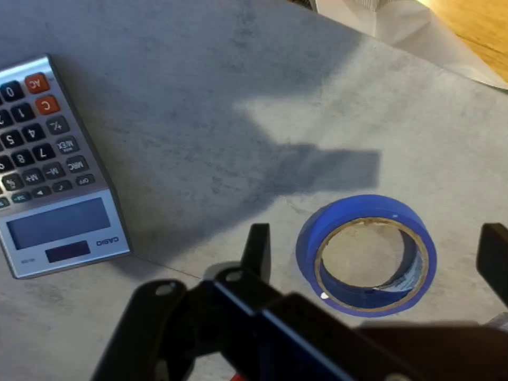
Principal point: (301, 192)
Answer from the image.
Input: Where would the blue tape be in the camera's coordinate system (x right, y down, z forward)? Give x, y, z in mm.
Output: 52, 84, 296
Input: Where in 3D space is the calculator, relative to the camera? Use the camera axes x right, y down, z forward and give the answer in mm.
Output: -185, -14, 270
